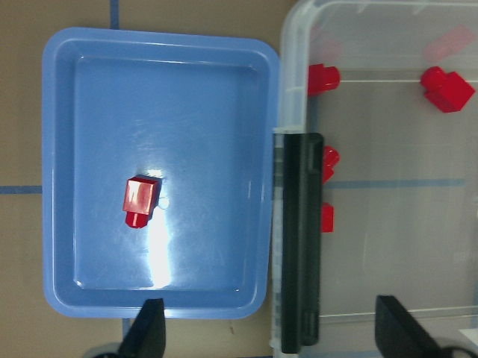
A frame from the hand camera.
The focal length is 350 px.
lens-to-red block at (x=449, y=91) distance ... 40.9 cm
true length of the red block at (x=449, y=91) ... 6.1 cm
